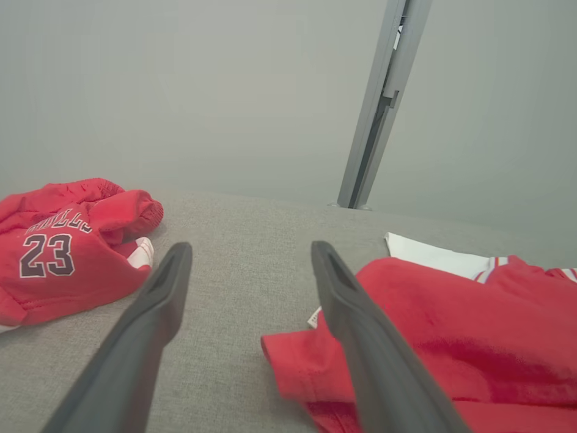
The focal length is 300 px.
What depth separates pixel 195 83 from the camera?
0.589 m

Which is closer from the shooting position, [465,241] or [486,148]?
[465,241]

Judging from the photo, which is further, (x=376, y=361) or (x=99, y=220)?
(x=99, y=220)

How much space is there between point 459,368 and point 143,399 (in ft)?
0.614

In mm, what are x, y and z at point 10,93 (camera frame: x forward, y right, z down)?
(590, -630, -280)

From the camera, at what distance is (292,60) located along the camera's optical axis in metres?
0.569

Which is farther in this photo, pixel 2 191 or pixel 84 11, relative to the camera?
pixel 2 191

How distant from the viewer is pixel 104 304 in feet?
0.707

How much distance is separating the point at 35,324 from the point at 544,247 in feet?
1.845

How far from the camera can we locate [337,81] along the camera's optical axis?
590mm

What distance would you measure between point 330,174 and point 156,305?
642mm

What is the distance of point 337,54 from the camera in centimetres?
56.5

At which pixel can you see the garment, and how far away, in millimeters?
(476, 326), 187 millimeters

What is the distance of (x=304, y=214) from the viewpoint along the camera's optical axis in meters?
0.404

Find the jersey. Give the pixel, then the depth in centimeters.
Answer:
(48, 252), 17.6 centimeters

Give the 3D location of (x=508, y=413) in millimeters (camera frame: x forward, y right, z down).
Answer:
(174, 120, 108)

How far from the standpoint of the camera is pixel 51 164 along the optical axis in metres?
0.687

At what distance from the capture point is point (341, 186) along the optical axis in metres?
0.709
